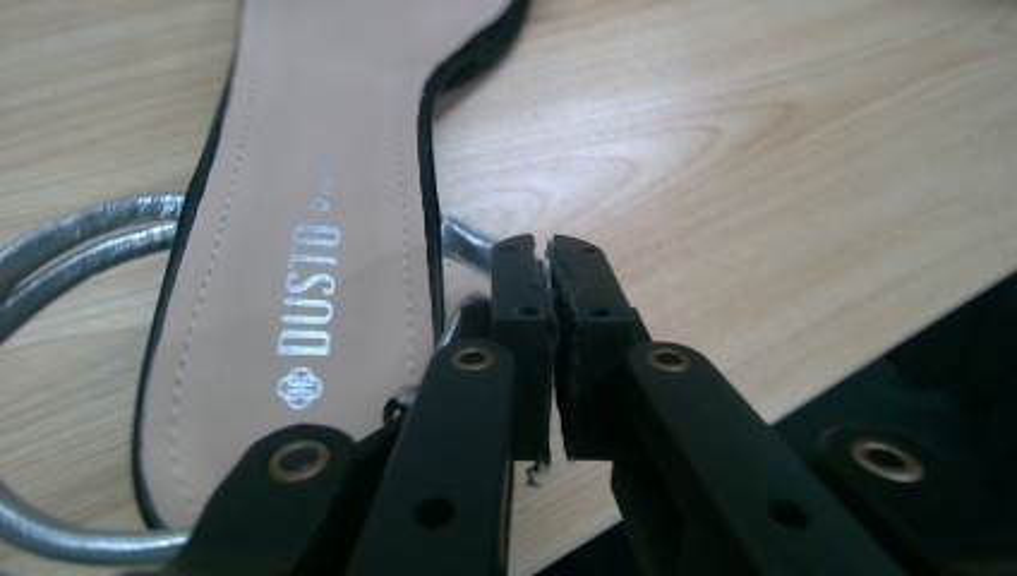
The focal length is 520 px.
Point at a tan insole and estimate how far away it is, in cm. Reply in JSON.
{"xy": [293, 342], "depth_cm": 11.3}
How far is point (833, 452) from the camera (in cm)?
6.0
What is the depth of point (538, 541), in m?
0.149
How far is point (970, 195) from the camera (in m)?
0.225
